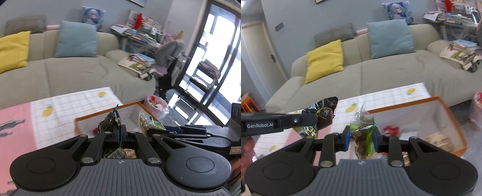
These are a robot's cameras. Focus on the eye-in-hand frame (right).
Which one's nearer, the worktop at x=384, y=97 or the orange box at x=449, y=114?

the orange box

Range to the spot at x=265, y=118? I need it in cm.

8.7 centimetres

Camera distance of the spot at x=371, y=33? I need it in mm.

1118 millimetres

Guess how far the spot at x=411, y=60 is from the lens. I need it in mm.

878 millimetres

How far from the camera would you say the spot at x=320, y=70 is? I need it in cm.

114.5 centimetres

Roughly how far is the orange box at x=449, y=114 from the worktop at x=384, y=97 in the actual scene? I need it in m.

0.383 metres

